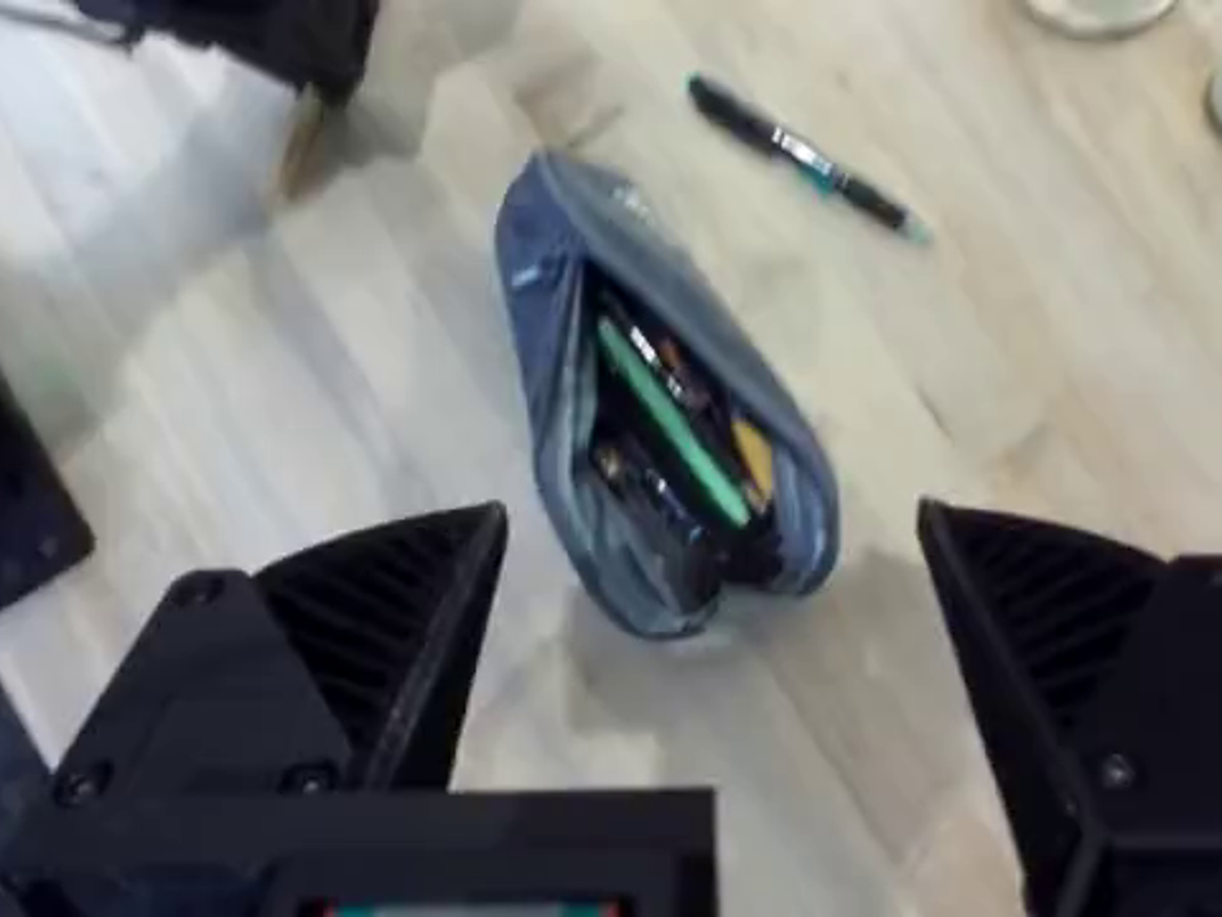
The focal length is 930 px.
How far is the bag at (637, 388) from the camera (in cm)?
40.9
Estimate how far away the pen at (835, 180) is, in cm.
46.3
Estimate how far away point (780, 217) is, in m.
0.466
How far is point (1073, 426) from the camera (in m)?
0.455
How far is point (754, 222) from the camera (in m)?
0.466
